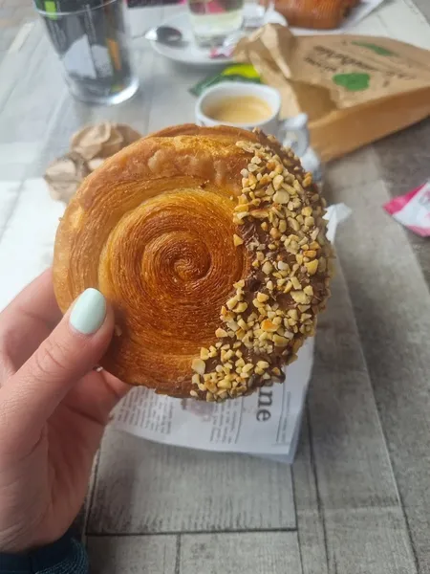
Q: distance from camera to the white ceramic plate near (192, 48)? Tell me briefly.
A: Somewhere near 771 mm.
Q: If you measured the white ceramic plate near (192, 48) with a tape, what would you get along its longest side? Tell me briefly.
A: Looks like 131 mm.
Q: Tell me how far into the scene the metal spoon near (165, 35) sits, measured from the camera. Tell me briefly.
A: Somewhere near 782 mm.
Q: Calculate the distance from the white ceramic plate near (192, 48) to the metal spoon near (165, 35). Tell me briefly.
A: 33 mm or so.
